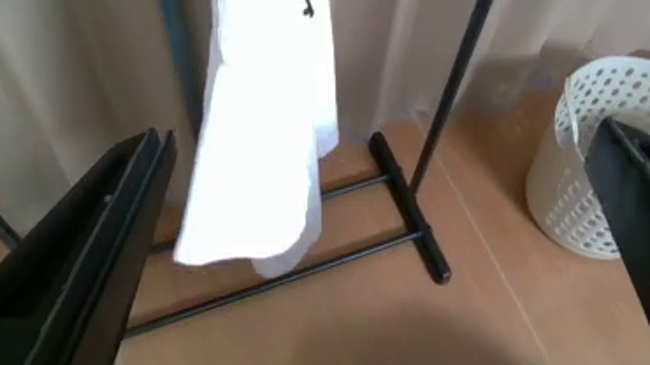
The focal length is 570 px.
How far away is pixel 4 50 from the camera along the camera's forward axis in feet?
2.638

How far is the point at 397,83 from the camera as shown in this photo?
1329mm

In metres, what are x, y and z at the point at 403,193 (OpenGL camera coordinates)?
(0.192, -0.027, -1.406)

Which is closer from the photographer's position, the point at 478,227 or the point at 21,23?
the point at 21,23

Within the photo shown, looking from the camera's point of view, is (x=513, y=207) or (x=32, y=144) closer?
(x=32, y=144)

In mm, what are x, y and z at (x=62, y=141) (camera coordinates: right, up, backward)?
(-465, 74, -1016)

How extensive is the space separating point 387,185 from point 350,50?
422 mm

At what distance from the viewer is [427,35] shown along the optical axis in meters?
1.199

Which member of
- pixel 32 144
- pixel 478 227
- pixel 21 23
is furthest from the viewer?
pixel 478 227

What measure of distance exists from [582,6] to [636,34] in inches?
13.61

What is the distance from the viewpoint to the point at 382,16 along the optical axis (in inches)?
42.39

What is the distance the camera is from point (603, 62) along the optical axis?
4.067ft

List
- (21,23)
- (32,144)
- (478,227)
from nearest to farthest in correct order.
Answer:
(21,23)
(32,144)
(478,227)

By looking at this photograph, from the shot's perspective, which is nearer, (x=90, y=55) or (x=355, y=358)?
(x=90, y=55)

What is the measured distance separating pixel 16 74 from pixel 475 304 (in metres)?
1.020

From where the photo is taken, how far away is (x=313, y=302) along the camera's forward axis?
1286 mm

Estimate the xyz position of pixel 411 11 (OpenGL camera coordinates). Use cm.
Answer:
(16.8, 33.3, -109.6)

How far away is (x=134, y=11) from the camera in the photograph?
0.848 meters

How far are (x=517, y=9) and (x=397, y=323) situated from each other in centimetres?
73.6

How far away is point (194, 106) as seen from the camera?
109.2 centimetres

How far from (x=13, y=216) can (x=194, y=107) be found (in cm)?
46.5

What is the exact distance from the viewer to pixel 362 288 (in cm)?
130.8

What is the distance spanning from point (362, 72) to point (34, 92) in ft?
2.094
